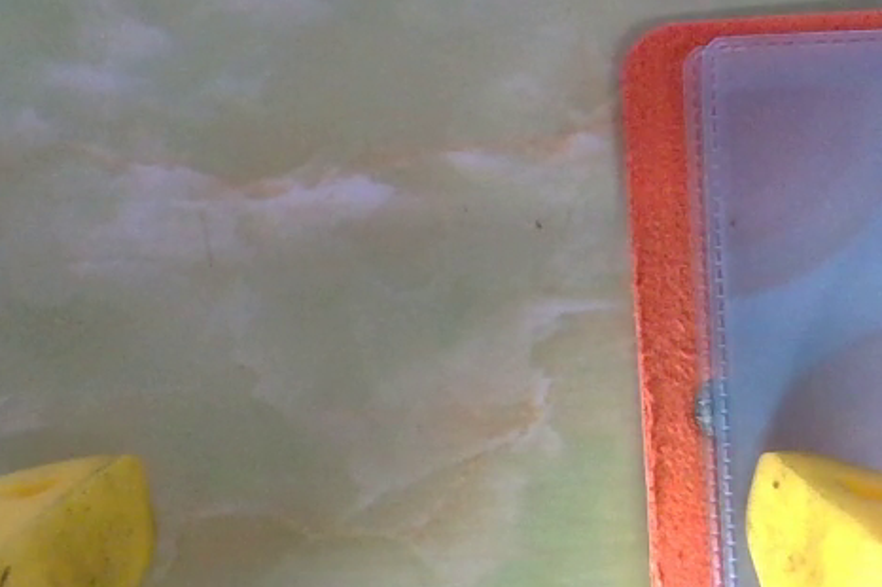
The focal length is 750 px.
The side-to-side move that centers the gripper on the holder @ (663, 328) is 2.9 cm to the right.
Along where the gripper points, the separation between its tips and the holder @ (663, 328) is 1.2 cm.
